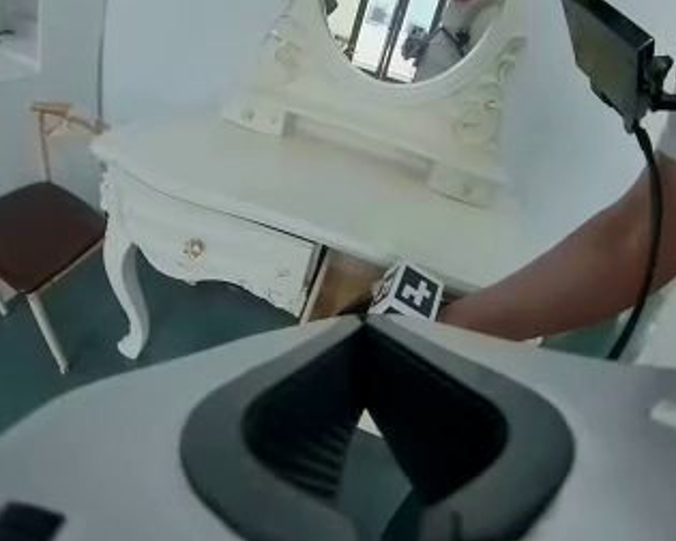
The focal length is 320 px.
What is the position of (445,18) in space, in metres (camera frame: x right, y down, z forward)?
(0.266, -0.595, 0.592)

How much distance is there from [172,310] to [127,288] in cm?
44.7

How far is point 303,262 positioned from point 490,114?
597 mm

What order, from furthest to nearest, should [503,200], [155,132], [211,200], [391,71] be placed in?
[503,200] → [391,71] → [155,132] → [211,200]

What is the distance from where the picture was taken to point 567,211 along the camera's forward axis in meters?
0.88

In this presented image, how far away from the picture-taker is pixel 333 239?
55.1 centimetres

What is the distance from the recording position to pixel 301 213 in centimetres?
56.8

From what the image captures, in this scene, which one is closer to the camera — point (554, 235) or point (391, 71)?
point (391, 71)

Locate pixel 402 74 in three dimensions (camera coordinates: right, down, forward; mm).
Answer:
(163, -481, 689)

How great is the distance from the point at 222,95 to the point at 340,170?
0.45 metres

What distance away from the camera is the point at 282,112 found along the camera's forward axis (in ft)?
2.27

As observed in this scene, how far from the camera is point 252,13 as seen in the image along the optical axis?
643 millimetres

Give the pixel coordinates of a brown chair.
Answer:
[35, 230]

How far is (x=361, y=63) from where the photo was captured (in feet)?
2.26

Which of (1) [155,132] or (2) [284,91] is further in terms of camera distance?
(2) [284,91]

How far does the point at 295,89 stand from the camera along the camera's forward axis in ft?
2.43

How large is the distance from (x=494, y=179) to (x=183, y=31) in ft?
3.19

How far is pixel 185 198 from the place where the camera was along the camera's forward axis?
52.7 centimetres
